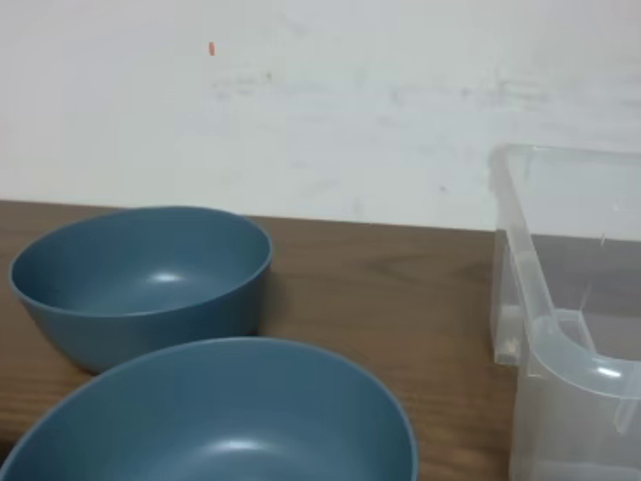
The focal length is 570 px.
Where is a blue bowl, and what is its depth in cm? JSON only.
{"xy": [140, 281], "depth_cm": 46.1}
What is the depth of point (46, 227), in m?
0.563
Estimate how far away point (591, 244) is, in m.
0.432
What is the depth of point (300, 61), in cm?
52.8
